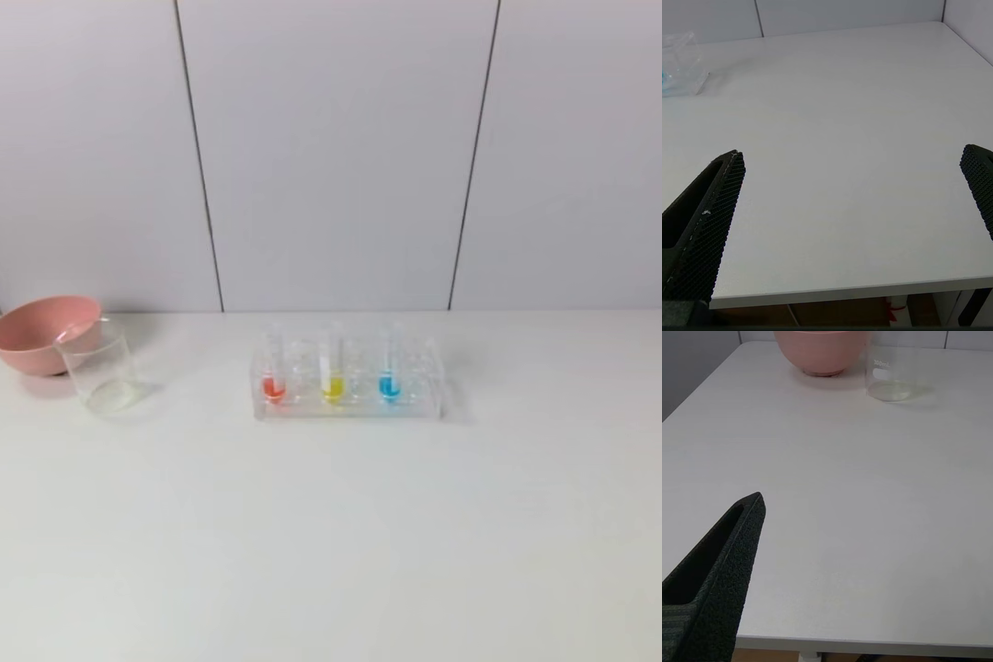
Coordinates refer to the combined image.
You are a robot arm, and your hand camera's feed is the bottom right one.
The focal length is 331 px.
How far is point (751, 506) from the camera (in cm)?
10.6
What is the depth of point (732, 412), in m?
0.422
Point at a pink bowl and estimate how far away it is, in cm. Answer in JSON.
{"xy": [823, 348], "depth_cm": 47.4}
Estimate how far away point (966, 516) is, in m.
0.301
